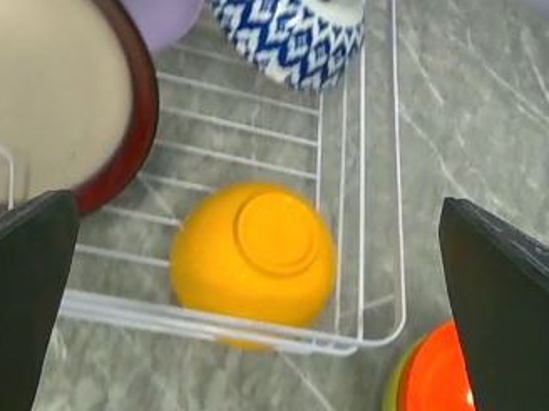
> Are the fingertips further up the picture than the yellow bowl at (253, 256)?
yes
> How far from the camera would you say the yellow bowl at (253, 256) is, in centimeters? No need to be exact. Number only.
39
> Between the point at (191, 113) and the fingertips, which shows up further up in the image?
the point at (191, 113)
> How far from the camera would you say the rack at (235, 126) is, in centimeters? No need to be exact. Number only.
52
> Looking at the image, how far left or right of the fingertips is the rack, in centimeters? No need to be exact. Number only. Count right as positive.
-3
